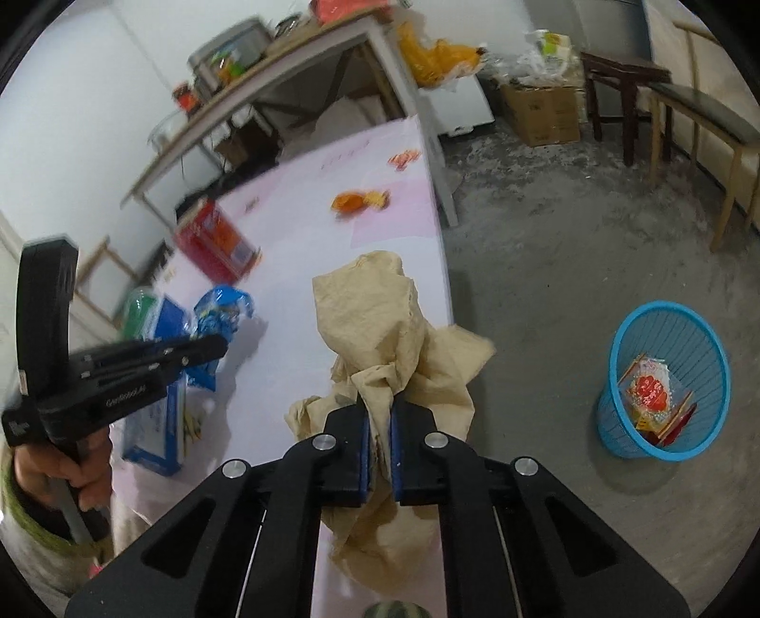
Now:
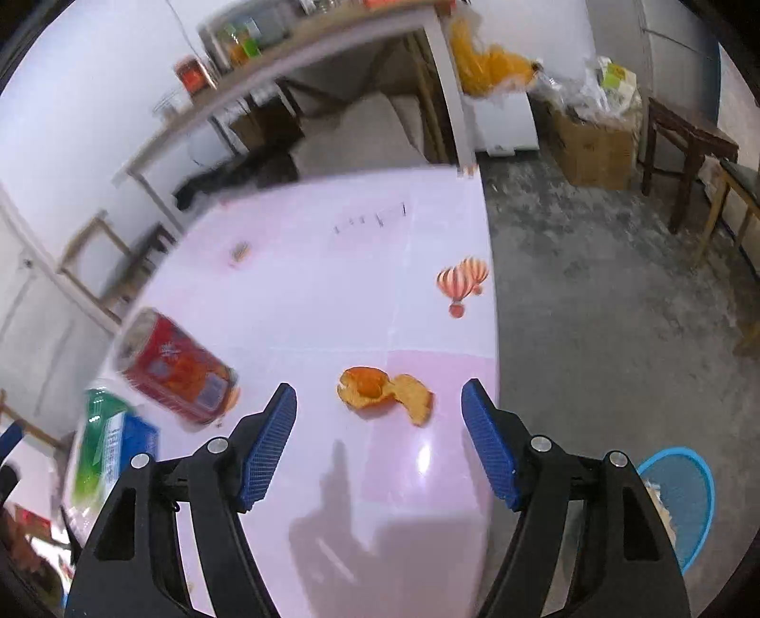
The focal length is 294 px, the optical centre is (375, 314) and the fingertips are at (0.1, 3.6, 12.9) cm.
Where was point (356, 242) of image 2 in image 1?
[337, 167]
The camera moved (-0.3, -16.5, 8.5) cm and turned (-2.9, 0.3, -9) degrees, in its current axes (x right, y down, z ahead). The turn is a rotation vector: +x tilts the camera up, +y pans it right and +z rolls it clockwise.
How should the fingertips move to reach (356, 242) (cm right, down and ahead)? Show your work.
Same point in image 1: (337, 167)
Lens distortion: too large to triangulate
Depth ≈ 28.0 cm
Right of the camera ≈ -1.9 cm
Down from the camera ≈ -7.1 cm
From the fingertips = (right, down, depth) - fingertips = (-1.9, -7.1, 28.0) - (0.1, 3.6, 12.9) = (-2.0, -10.7, 15.1) cm
Between the fingers? no
